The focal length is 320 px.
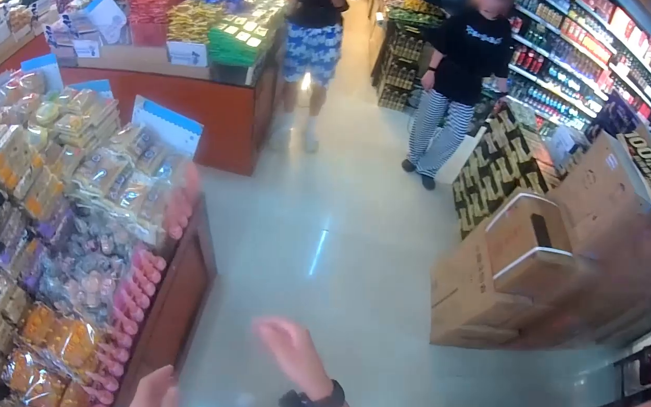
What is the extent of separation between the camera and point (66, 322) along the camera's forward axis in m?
0.54

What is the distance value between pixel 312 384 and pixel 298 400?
0.209ft

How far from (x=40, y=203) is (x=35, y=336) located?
344mm

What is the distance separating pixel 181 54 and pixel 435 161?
2.00m

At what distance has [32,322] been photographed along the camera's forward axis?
49.5 centimetres

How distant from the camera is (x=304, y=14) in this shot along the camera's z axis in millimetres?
1709

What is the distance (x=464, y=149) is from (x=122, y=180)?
11.159ft

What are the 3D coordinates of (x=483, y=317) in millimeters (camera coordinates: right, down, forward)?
(744, 517, 1282)

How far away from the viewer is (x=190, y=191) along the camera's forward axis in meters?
0.98

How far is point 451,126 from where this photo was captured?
2099mm

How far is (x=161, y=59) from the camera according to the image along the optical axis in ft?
4.73

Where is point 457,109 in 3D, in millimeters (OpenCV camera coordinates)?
(930, -628, 2005)

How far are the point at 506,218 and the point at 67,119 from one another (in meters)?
1.65

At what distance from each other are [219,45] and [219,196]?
1.05 meters

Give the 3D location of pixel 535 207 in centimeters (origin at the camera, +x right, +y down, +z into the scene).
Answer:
(90.2, 1.9, 114.9)

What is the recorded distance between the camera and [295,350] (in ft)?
1.28

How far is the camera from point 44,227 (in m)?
0.58

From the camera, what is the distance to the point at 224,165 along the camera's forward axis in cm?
207.1
